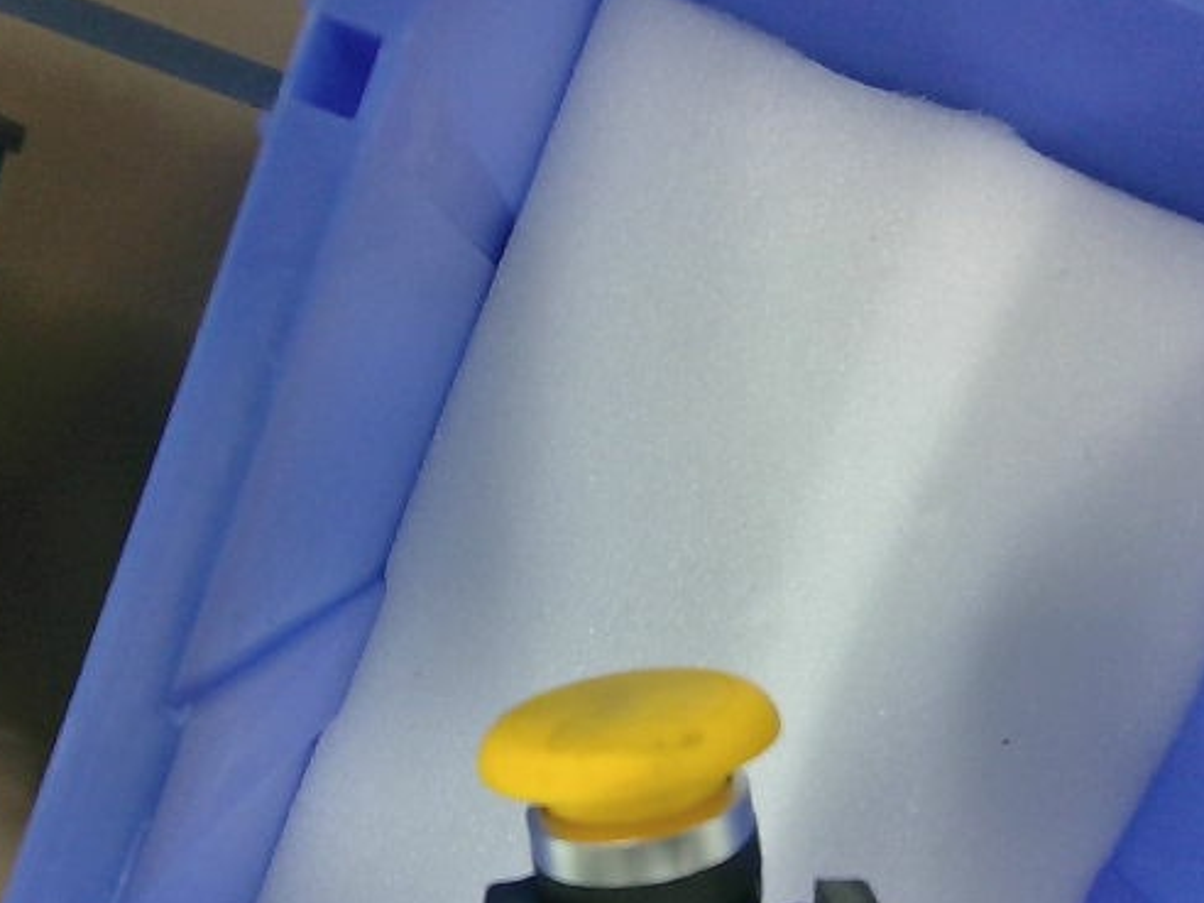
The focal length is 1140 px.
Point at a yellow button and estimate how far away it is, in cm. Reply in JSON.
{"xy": [625, 752], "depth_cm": 14.6}
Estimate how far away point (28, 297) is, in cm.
27.5
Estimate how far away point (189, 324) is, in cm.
27.5
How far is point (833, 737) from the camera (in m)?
0.25
